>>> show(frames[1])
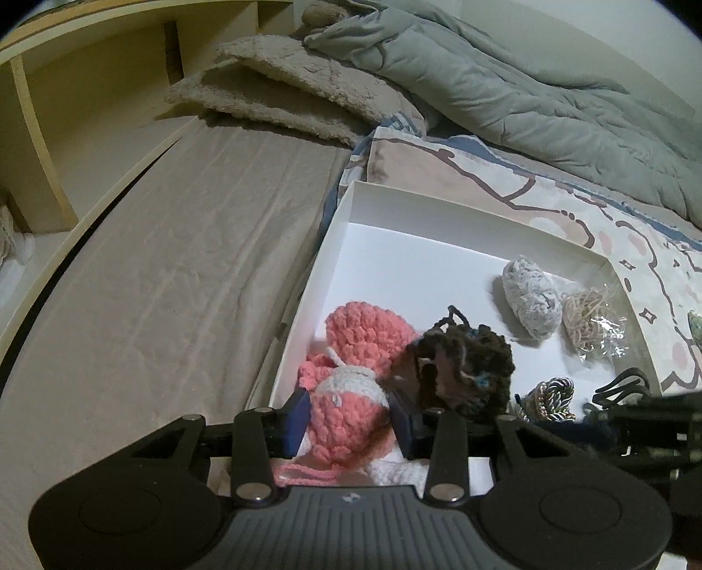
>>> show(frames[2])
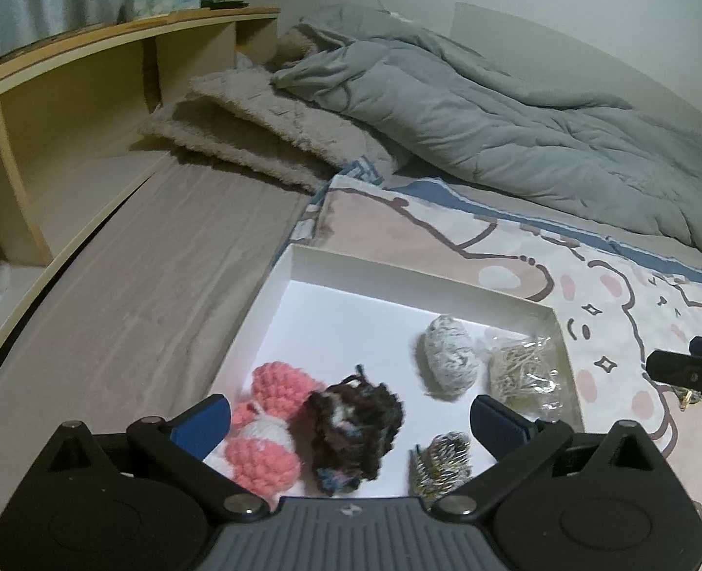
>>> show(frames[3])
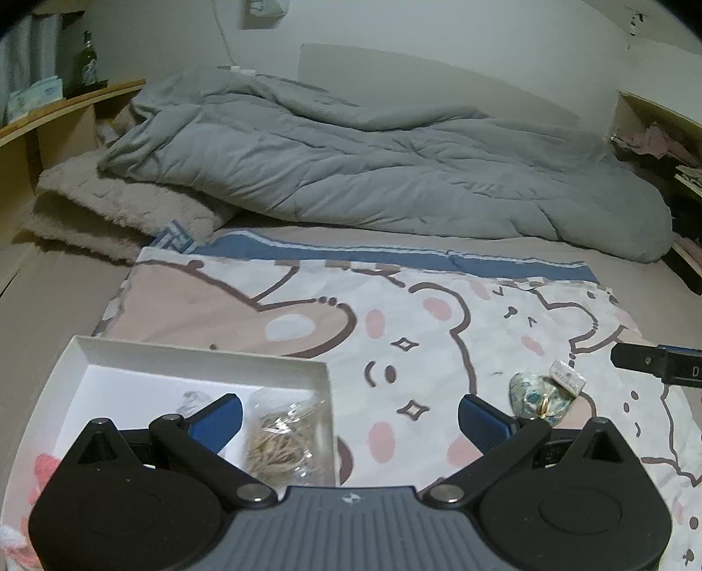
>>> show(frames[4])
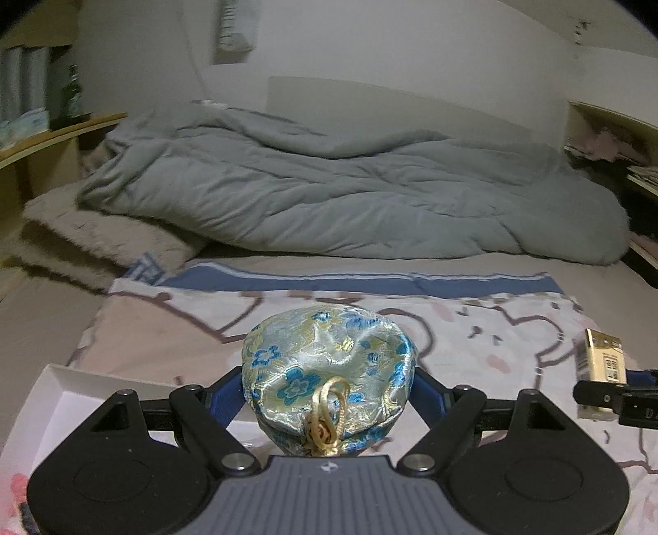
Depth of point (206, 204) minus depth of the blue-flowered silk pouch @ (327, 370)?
0.412 meters
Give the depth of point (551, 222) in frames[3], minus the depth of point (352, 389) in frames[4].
0.612 meters
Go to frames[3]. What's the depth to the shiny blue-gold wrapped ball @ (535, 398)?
0.355 meters
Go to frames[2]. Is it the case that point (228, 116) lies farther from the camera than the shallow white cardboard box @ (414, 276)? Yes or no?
yes
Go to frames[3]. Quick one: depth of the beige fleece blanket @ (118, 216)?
0.460 meters
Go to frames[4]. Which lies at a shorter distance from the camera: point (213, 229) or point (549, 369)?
point (549, 369)
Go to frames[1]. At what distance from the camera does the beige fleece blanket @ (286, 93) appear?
0.472 meters
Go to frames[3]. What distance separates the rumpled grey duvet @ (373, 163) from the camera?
0.681 meters
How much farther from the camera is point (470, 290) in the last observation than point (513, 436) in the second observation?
0.474 meters
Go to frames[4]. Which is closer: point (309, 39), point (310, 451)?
point (310, 451)
